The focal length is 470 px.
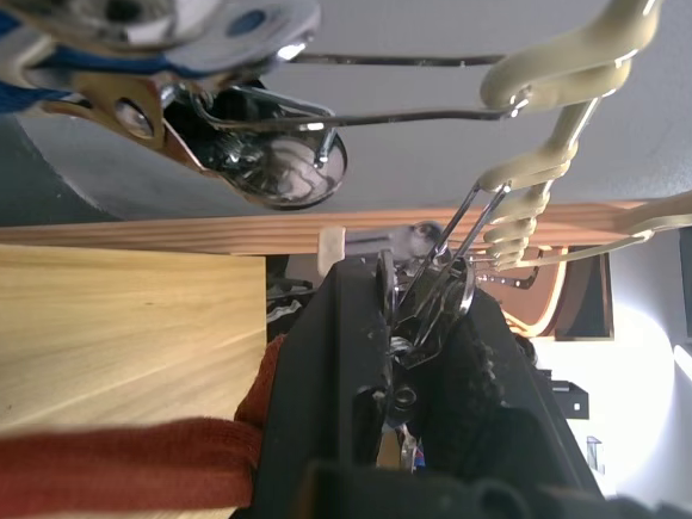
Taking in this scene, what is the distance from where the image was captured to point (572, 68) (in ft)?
0.250

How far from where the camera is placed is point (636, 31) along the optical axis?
0.239ft

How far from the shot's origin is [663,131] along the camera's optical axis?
0.418m

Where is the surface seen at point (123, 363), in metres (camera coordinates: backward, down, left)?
(-0.373, 0.081, 0.175)

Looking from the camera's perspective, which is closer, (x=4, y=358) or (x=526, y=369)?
(x=526, y=369)

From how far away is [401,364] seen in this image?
7.8 cm

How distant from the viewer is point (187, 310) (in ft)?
1.569

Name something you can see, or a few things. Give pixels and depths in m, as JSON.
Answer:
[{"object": "clip", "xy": [422, 306], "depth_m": 0.078}]

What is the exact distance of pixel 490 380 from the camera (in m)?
0.064

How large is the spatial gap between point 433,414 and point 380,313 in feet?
0.061

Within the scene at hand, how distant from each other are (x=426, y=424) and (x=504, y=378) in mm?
18

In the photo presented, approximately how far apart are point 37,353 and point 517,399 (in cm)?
32.4

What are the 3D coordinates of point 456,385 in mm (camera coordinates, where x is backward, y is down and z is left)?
(-71, 19, -17)

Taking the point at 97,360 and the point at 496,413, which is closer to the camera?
the point at 496,413

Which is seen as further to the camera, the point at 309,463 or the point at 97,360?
the point at 97,360

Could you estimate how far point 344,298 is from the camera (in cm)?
7.5

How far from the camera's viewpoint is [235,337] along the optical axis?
57.3 centimetres

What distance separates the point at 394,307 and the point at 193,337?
44.1cm
